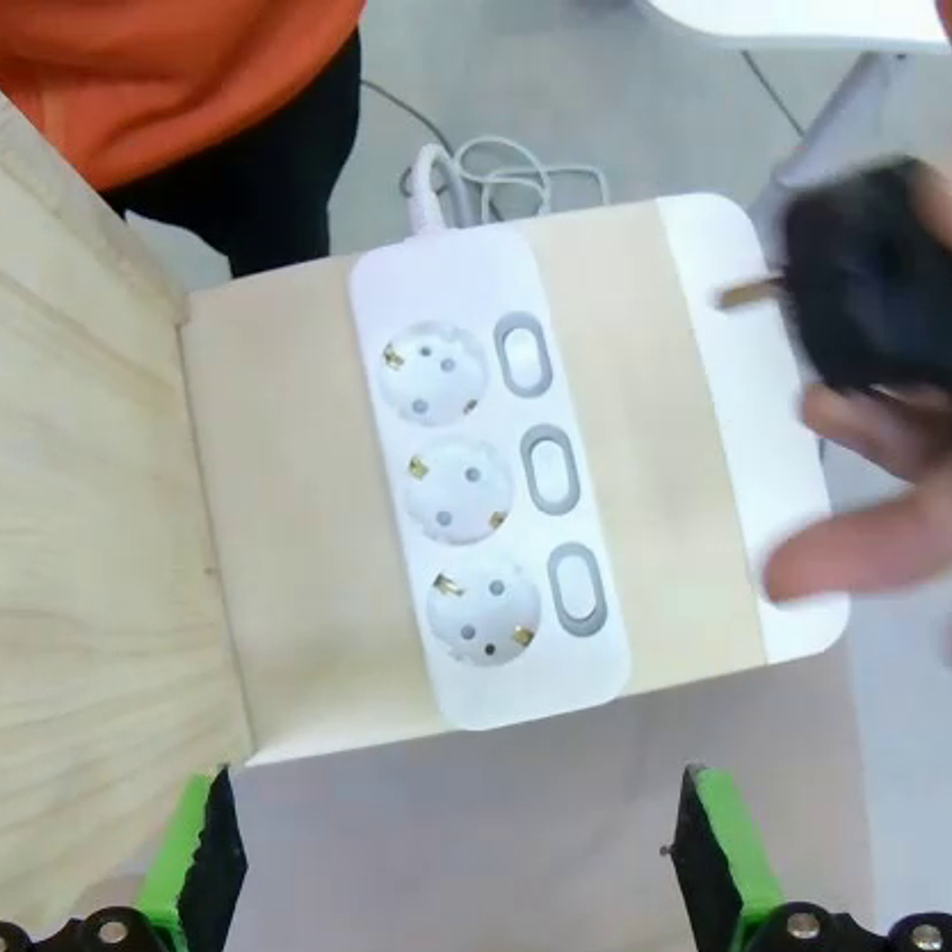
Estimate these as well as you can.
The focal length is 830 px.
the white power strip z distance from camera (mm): 278
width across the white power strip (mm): 70
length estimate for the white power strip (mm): 177
